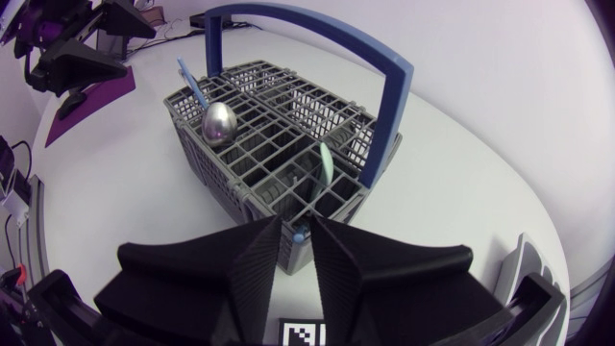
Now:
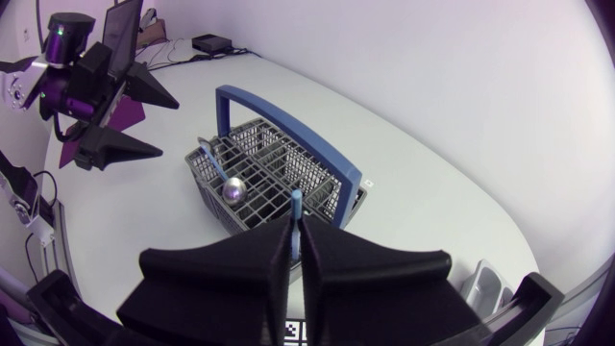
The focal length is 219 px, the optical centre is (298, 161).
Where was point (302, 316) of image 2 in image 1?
[319, 316]
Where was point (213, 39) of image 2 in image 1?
hidden
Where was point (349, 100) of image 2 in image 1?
[359, 66]
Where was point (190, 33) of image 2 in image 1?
[188, 13]
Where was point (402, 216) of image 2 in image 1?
[431, 183]
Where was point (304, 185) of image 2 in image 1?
[317, 124]
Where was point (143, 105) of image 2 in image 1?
[135, 76]
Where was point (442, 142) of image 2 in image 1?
[462, 109]
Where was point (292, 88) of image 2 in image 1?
[296, 54]
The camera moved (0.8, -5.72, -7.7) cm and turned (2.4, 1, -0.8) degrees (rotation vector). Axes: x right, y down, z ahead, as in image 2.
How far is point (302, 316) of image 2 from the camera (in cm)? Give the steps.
Match in image 1: (319, 316)
Lens distortion: too large to triangulate
Depth ≈ 25.7 cm
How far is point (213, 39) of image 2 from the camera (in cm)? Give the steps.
Match in image 1: hidden, so can't triangulate
Depth ≈ 90.3 cm
